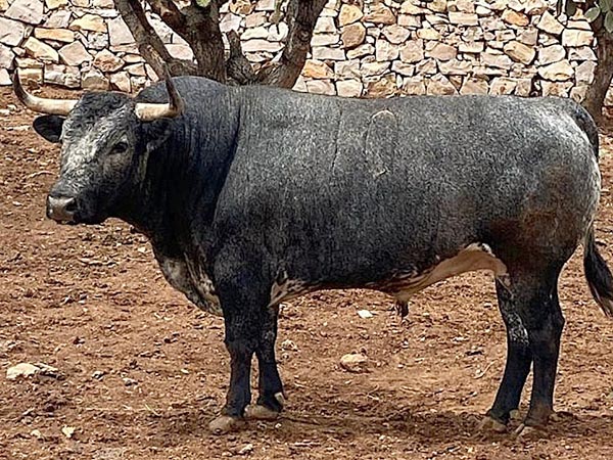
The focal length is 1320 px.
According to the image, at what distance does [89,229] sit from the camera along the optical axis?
10.7 metres

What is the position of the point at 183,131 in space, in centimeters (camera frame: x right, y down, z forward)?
(-60, -48, 647)

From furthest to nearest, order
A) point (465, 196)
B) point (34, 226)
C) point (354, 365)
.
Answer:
point (34, 226), point (354, 365), point (465, 196)

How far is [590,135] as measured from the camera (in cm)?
663

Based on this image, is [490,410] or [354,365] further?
[354,365]

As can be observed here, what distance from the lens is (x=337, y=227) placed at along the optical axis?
6445 mm

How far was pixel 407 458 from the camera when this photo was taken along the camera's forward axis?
6.26m

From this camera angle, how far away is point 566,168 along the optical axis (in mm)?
6340

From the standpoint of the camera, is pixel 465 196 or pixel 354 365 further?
pixel 354 365

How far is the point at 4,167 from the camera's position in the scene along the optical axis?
474 inches

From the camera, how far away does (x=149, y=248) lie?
10.3 m

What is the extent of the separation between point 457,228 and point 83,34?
9156mm

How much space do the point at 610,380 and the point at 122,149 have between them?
10.5 ft

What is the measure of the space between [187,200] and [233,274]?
43 centimetres

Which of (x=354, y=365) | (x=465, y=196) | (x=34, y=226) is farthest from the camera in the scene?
(x=34, y=226)

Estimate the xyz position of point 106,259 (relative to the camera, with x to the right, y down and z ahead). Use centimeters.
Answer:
(-152, 22, 1005)

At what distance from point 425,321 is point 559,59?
6.80 m

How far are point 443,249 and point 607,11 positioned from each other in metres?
1.37

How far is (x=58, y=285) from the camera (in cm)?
941

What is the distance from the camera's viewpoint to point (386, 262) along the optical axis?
21.2ft

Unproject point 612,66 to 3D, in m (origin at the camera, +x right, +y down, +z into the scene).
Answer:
(3.12, -1.66, 13.42)

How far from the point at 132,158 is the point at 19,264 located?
150 inches

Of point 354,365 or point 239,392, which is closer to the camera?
point 239,392
